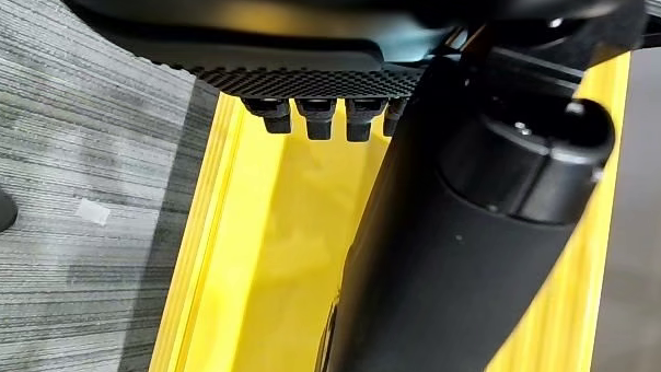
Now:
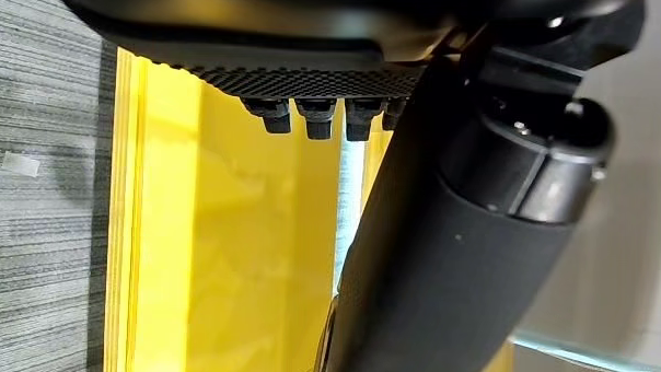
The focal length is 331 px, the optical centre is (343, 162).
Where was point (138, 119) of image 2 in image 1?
[218, 190]
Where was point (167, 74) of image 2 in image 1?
[251, 148]
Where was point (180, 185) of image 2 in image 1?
[241, 256]
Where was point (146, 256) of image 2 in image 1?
[197, 330]
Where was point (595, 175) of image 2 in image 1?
on the gripper
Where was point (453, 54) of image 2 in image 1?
on the gripper
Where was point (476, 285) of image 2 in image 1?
on the gripper
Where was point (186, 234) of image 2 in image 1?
[237, 308]
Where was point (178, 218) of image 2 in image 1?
[234, 290]
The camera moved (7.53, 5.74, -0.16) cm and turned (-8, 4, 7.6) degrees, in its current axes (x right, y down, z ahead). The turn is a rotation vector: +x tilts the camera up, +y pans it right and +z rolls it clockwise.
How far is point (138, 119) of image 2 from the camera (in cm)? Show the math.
Same point in image 1: (218, 190)
Lens distortion: small
Corrected for the turn = (218, 190) rotated by (8, -4, -7.6) degrees = (194, 162)
Parallax in x = 194 - 138 = 56 px
Pixels from centre = 194 - 343 = -149 px
Depth = (focal length × move right - pixels from centre × move ahead) / parallax = (331 × 7.53 - (-149) × (-0.16)) / 56 = (2492.43 - 23.84) / 56 = 2468.59 / 56 = 44.1 cm
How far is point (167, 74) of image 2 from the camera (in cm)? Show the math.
Same point in image 1: (251, 148)
Lens distortion: small
Corrected for the turn = (251, 148) rotated by (8, -4, -7.6) degrees = (220, 115)
Parallax in x = 220 - 167 = 53 px
Pixels from centre = 220 - 343 = -123 px
Depth = (focal length × move right - pixels from centre × move ahead) / parallax = (331 × 7.53 - (-123) × (-0.16)) / 53 = (2492.43 - 19.68) / 53 = 2472.75 / 53 = 46.7 cm
